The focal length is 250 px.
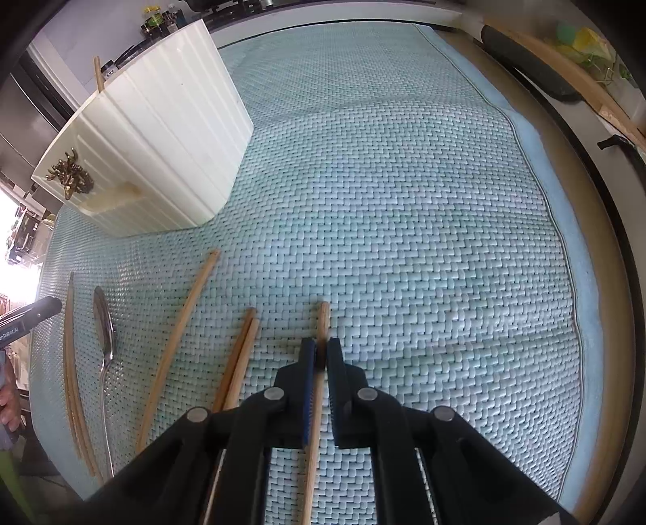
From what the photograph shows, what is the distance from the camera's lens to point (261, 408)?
2.67 inches

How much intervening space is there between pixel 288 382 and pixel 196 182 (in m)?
0.141

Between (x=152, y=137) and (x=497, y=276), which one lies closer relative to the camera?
(x=152, y=137)

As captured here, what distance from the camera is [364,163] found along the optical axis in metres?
0.163

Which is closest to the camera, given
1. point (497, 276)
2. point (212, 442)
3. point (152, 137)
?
point (212, 442)

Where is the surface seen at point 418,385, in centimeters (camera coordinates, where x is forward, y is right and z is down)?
(11.3, 5.1, 5.5)

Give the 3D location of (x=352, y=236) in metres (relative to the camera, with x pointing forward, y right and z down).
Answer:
(0.147, 0.020, -0.025)

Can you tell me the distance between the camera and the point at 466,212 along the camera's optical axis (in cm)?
13.9

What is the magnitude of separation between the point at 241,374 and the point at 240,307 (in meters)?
0.040

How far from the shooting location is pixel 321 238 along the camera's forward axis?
0.489ft

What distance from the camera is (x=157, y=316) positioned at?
154 mm

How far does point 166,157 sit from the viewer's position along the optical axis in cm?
11.5

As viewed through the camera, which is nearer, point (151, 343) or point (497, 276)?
point (497, 276)

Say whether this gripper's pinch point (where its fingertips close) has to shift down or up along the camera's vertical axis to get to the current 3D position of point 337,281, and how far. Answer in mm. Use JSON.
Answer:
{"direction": "up", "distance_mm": 35}

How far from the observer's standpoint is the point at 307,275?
14.3 centimetres

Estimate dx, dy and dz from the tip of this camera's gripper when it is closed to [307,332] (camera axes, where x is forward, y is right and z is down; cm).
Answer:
(0.4, -0.8, -0.7)

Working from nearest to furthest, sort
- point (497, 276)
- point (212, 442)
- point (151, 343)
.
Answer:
point (212, 442), point (497, 276), point (151, 343)

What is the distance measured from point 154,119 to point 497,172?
23.7cm

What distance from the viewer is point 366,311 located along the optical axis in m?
0.131

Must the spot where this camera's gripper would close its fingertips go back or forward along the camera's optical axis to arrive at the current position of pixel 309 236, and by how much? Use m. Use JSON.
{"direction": "forward", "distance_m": 0.021}

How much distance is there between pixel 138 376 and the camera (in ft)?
0.465

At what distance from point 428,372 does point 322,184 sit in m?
0.135

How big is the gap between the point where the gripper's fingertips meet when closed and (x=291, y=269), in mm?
49

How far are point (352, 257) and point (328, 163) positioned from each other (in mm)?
77

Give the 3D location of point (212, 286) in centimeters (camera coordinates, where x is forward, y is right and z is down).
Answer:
(15.3, -7.0, 0.5)

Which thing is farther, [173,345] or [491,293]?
[173,345]

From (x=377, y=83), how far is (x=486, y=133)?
126mm
